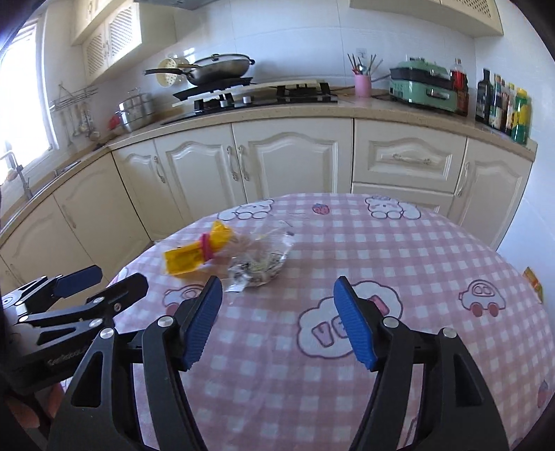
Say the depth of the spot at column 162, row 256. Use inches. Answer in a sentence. Looking through the camera, the spot at column 162, row 256 is about 9.5in away.
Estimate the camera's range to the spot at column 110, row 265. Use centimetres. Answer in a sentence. Seen from the camera, the spot at column 110, row 265 lies at a depth of 96.7cm.
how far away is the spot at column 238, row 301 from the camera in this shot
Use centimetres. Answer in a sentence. Looking through the camera, the spot at column 238, row 301 is about 18.4cm away.
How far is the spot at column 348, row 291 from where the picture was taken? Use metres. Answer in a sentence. The spot at column 348, row 291 sits 0.099m from the camera.
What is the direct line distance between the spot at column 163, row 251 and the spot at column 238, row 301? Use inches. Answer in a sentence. Between the spot at column 163, row 251 and the spot at column 238, row 301, the distance is 5.3in.
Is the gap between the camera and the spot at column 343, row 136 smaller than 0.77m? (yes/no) yes
